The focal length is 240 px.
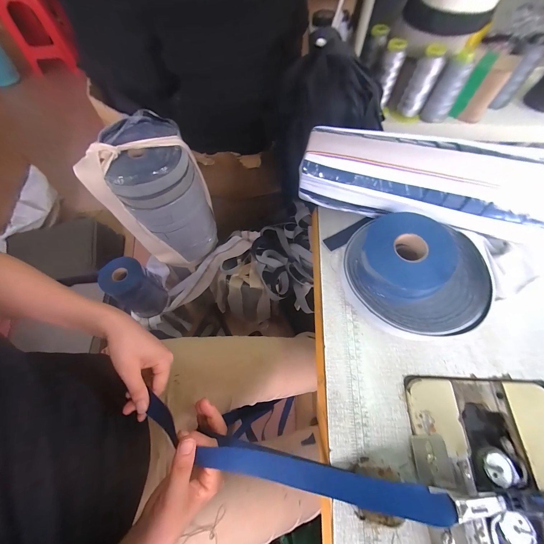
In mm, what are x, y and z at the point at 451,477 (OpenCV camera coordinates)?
(199, 228, 267)

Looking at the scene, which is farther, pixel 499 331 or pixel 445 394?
pixel 499 331

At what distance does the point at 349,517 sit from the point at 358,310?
0.762 feet

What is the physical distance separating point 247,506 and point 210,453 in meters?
0.16

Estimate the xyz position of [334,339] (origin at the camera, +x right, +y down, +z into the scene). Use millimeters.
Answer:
(88, 94, 337)

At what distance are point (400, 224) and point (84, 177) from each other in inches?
21.83

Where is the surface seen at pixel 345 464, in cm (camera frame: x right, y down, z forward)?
(8.4, 22.1, 27.6)

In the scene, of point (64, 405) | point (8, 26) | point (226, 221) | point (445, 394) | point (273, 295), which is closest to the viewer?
point (64, 405)

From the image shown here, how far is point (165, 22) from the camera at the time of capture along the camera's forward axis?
43.8 centimetres

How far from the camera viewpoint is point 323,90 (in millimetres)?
449

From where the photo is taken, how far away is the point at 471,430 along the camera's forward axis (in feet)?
1.02

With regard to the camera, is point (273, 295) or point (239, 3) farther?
point (273, 295)

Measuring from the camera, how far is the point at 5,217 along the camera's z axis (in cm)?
103.4

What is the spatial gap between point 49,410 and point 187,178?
0.42 m

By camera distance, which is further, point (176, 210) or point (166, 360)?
point (176, 210)

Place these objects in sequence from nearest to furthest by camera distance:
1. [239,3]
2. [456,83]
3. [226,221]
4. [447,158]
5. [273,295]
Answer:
[447,158] < [239,3] < [456,83] < [273,295] < [226,221]

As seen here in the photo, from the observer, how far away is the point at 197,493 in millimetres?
276

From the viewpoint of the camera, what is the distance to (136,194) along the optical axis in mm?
461

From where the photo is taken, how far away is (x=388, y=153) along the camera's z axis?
0.34m

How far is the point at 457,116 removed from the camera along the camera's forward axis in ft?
1.68

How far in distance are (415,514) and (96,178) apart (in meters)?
0.66

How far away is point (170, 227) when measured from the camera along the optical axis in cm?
53.7

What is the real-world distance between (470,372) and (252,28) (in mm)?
703
